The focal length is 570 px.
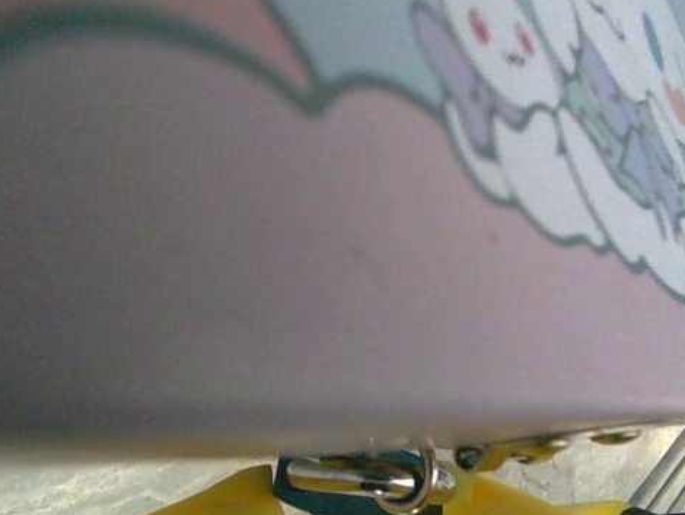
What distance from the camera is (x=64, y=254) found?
0.03 m

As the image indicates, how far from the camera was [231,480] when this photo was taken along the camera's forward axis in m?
0.08

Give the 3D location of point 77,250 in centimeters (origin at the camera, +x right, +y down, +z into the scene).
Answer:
(-1.4, 0.0, 3.0)

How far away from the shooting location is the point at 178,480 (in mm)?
144

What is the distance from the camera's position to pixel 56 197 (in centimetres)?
3.0

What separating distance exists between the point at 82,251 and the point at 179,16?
0.054ft

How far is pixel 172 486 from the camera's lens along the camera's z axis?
143 mm

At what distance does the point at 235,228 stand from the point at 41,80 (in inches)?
0.50

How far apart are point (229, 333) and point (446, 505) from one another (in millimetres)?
56

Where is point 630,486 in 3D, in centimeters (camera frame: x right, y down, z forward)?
(19.3, 15.3, 37.0)

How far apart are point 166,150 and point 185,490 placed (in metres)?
0.13

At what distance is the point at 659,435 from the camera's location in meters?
0.40

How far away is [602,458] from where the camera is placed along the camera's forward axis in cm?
33.1

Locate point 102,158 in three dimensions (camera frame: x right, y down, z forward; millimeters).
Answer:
(-13, -5, 31)

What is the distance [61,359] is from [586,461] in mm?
345

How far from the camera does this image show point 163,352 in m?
0.03

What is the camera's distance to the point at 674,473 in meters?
0.43
